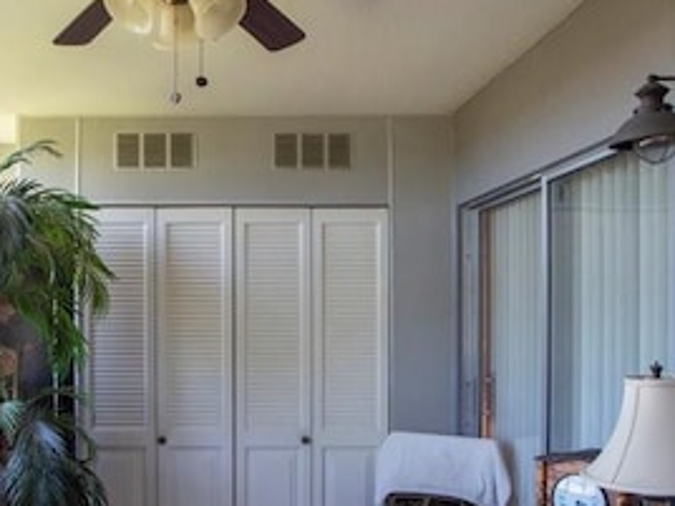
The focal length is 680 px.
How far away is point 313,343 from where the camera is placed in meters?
3.59

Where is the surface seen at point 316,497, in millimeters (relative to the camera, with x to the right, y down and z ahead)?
(-126, 1294, 3515)

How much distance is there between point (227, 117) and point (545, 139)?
1605mm

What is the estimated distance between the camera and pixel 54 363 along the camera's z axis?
2579 millimetres

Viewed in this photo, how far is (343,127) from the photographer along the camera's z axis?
3776 mm

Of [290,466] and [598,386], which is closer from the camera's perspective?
[598,386]

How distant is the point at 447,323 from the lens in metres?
3.72

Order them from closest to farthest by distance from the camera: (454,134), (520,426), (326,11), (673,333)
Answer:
(673,333)
(326,11)
(520,426)
(454,134)

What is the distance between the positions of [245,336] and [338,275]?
1.92 feet

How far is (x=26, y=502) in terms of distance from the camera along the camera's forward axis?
89.6 inches

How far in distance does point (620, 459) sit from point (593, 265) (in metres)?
1.11

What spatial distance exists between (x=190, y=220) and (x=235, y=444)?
120 cm

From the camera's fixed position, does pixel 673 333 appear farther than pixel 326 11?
No

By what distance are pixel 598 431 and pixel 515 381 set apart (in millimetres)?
717

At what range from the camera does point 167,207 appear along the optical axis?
3526 millimetres

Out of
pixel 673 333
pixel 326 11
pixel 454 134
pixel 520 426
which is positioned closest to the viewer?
pixel 673 333

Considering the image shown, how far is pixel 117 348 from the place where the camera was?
11.1ft

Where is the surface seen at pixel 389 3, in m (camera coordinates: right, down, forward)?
(0.14, -0.81, 2.45)

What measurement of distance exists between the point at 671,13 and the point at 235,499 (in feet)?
8.93

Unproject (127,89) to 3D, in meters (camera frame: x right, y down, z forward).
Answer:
(-0.99, -0.75, 3.14)

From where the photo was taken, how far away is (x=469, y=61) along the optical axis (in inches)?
121

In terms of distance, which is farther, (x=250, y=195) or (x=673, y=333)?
(x=250, y=195)

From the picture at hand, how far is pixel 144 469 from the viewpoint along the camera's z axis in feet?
11.0
